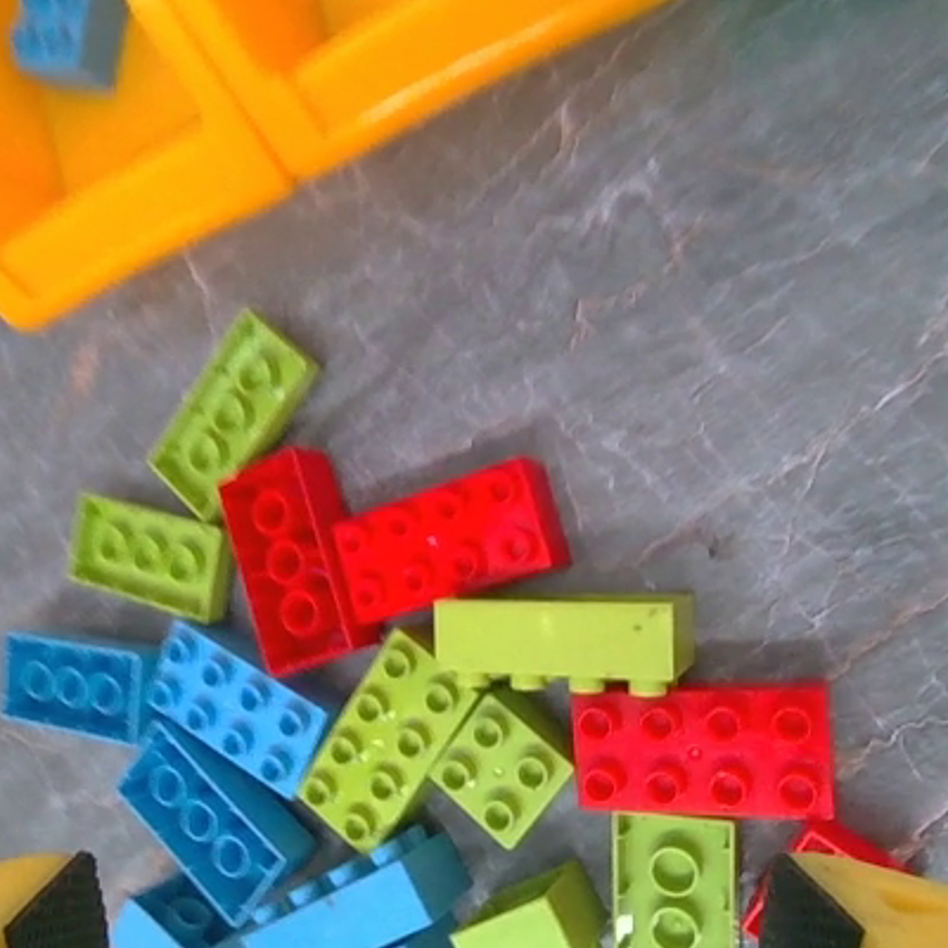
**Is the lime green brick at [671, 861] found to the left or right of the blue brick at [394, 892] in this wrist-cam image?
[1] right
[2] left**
1

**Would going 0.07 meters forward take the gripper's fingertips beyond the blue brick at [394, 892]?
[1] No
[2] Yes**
1

